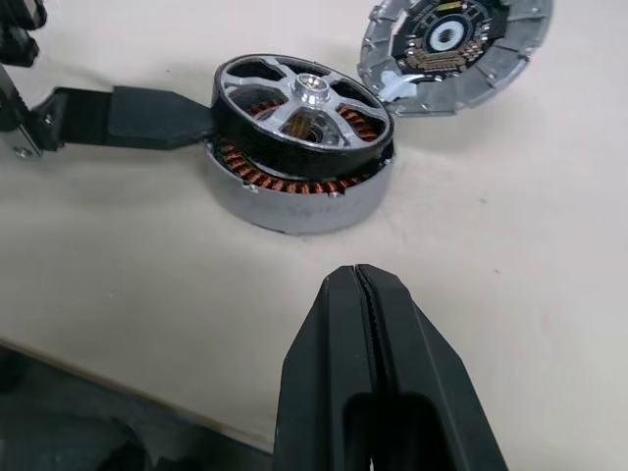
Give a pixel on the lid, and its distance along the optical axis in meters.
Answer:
(456,44), 0.181 meters

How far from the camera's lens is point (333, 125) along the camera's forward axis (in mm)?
179

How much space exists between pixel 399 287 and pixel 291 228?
0.102 m

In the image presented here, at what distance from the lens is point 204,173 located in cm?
20.0

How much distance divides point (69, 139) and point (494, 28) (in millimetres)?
194

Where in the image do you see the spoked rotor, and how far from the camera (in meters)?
[299,110], 0.179 meters

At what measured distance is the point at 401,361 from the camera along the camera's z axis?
6.2cm

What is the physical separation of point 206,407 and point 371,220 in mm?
108

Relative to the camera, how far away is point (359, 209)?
0.180m

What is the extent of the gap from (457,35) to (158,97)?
0.143 metres

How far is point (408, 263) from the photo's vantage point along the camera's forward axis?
0.173m

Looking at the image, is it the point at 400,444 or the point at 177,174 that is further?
the point at 177,174

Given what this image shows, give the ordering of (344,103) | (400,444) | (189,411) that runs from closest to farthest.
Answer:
(400,444), (189,411), (344,103)

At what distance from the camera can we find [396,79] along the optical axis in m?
0.191

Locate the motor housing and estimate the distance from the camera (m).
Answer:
(295, 196), 0.164 m

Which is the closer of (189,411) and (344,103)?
(189,411)

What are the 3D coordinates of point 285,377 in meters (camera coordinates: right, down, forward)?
(-0.004, 0.024, 0.064)

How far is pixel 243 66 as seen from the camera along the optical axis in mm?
190

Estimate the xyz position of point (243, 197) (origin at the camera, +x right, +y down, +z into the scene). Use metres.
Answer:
(-0.029, -0.017, 0.173)

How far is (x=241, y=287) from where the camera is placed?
162 mm
